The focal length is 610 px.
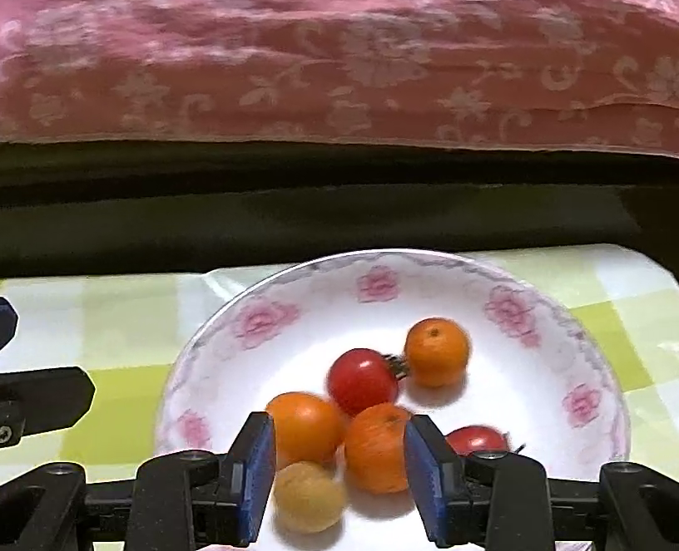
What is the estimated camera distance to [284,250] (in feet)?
1.091

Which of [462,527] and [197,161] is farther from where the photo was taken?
[197,161]

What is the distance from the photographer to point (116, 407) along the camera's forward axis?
274 millimetres

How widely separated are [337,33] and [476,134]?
89mm

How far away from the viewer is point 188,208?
317 mm

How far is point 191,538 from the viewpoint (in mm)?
72

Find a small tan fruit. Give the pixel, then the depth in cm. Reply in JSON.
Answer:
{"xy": [308, 496], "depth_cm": 21.0}

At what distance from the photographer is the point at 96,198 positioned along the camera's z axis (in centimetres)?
31.4

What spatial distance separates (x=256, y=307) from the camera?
0.921 feet

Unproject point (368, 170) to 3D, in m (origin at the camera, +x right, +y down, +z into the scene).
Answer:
(0.015, -0.054, 0.317)

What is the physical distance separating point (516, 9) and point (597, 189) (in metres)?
0.107

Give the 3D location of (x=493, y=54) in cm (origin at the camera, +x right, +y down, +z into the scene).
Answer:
(7.5, -10.9, 28.4)

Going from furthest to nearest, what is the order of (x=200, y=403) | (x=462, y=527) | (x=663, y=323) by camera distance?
(x=663, y=323) > (x=200, y=403) > (x=462, y=527)

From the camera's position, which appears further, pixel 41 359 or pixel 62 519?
pixel 41 359

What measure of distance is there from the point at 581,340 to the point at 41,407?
0.207m

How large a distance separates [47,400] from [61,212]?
0.189 metres

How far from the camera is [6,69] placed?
284 mm

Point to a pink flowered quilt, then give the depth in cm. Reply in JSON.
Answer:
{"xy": [381, 42], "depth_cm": 28.1}

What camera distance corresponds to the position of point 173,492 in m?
0.084
